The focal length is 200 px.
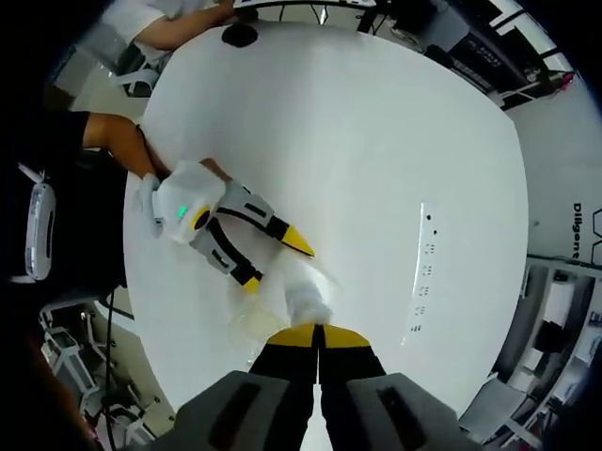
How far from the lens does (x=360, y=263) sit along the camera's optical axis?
0.301 m

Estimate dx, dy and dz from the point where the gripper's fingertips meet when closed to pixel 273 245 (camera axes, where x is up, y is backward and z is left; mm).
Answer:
(37, -150, 64)

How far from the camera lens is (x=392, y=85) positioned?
29.9 centimetres

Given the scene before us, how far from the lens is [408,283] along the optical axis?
1.037 ft

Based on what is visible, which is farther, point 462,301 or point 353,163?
point 462,301

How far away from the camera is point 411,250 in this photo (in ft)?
1.031

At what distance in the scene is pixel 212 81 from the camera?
0.249m

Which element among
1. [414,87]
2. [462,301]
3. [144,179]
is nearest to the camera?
[144,179]

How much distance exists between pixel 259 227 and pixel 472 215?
44.6 cm

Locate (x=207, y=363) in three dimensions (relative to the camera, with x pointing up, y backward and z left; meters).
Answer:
(-0.239, -0.268, 0.189)

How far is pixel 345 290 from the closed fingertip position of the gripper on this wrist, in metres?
0.180

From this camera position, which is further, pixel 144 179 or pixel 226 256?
pixel 226 256

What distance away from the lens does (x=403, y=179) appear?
30.7 centimetres

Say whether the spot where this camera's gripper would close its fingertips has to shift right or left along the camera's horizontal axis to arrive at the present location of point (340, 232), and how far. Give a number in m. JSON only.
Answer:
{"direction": "right", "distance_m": 0.034}

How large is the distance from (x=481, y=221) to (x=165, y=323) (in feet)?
2.305

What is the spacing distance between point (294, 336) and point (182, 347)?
1.058 ft

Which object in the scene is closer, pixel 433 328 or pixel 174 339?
pixel 174 339

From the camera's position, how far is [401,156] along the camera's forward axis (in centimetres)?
30.6

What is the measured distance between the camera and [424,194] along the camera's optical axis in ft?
1.035

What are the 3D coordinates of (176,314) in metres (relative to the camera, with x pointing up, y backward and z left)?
(-0.138, -0.259, 0.228)

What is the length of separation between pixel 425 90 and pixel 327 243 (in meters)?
0.423

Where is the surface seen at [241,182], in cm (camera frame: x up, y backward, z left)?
(7.3, -27.0, 10.1)

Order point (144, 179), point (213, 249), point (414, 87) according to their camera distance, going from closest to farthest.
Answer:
point (144, 179) → point (213, 249) → point (414, 87)

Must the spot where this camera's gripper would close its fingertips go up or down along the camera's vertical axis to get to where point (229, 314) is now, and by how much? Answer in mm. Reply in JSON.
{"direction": "down", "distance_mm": 72}

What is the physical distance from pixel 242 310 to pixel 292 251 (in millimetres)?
123

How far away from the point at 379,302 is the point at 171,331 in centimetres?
37.3

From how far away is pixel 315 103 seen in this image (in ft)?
0.917
